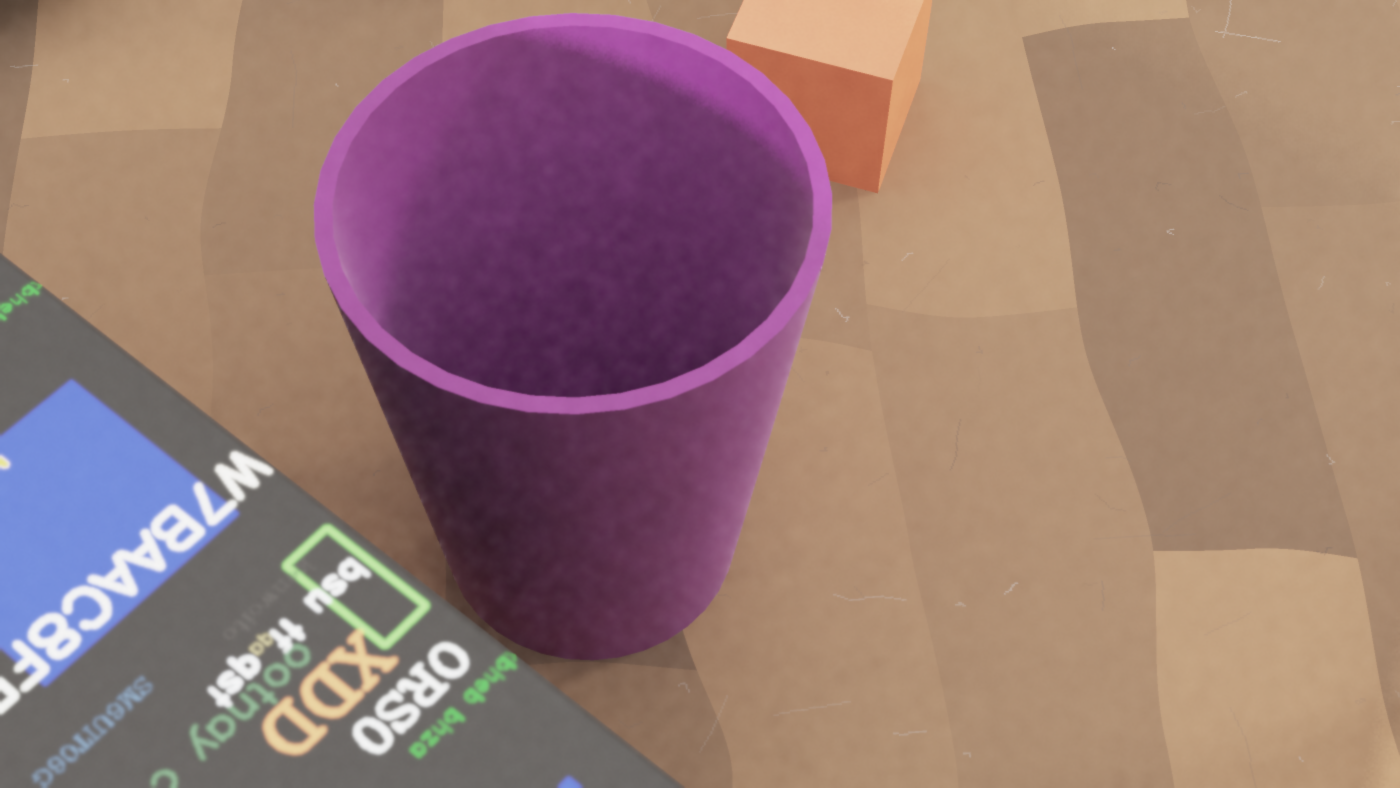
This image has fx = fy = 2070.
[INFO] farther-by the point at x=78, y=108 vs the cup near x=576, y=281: 0.08 m
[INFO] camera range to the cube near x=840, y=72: 0.45 m
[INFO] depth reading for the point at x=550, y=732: 0.20 m
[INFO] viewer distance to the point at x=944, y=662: 0.41 m
